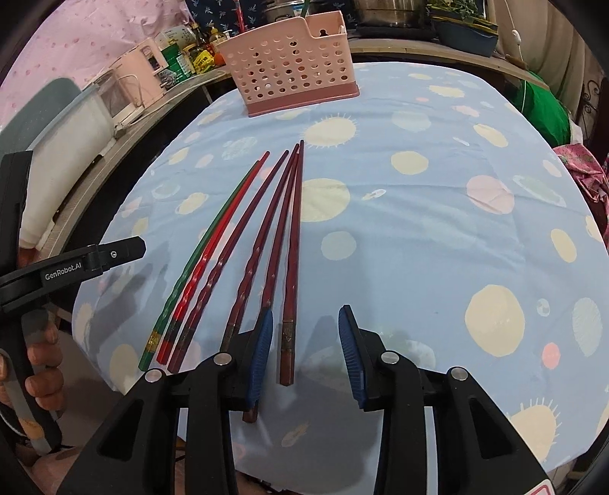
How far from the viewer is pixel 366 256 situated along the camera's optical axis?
15.4 cm

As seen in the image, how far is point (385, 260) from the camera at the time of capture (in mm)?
149

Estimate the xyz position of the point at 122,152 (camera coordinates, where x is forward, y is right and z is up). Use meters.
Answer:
(0.333, -0.370, 0.209)

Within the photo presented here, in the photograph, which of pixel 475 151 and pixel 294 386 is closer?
pixel 294 386

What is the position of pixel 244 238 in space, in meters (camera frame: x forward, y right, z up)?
(0.189, -0.051, 0.014)

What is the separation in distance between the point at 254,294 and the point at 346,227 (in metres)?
0.081

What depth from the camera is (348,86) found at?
0.923ft

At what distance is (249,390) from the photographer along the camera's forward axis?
0.221 ft

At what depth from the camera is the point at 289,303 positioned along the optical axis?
148mm

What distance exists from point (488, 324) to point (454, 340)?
26 millimetres

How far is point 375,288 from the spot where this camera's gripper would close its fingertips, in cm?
4.6

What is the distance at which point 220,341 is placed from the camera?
0.482ft

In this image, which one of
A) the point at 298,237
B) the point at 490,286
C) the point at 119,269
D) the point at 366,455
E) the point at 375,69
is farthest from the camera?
the point at 375,69

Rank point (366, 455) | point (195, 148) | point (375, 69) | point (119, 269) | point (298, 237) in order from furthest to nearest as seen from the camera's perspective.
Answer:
point (375, 69), point (195, 148), point (119, 269), point (298, 237), point (366, 455)

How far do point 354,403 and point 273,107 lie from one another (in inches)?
15.29

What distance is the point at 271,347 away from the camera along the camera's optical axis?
0.451 feet

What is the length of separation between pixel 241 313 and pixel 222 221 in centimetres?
9.7

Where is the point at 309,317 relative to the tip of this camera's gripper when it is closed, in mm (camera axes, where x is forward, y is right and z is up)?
(13, 1, -2)

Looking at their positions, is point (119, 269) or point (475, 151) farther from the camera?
point (119, 269)

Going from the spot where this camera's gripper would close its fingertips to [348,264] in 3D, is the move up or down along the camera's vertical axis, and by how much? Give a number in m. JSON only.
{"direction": "up", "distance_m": 0.031}

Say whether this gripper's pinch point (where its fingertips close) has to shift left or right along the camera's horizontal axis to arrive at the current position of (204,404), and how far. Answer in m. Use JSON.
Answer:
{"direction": "left", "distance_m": 0.031}

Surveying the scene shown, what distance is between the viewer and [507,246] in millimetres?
125

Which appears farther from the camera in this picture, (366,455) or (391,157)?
(391,157)

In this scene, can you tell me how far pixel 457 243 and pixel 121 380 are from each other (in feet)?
0.995

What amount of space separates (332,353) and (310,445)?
0.057 m

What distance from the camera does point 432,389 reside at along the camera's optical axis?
0.212ft

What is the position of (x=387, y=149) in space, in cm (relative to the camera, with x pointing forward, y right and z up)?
(20.5, 7.9, 10.4)
